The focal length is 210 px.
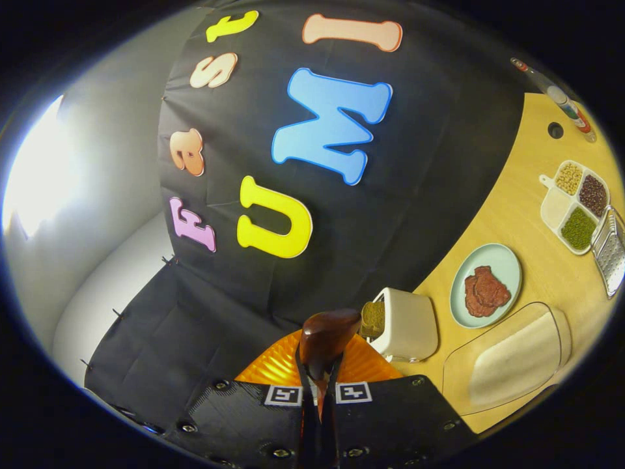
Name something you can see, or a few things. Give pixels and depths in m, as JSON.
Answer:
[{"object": "wooden spoon", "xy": [324, 339], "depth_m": 0.085}]

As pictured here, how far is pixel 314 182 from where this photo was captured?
0.615m

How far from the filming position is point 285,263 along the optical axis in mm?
808

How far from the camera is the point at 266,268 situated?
84.1 centimetres

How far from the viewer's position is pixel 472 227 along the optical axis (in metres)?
0.460

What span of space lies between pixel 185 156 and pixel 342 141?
67.0cm

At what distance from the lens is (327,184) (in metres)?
0.605

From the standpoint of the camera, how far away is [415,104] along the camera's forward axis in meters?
0.385

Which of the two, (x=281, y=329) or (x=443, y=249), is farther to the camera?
(x=281, y=329)

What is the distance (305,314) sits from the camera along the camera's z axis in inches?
34.84

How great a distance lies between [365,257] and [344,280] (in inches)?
5.61

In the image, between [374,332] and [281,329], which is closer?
[374,332]

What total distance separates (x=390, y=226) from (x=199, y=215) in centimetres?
79.4

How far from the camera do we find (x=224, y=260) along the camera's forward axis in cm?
88.7

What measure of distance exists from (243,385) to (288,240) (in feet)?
2.305

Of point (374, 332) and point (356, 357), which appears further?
point (374, 332)

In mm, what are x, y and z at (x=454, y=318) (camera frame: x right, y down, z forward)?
(316, 211, 348)

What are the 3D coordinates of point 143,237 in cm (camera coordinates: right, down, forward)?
(-197.5, 2.3, 184.8)
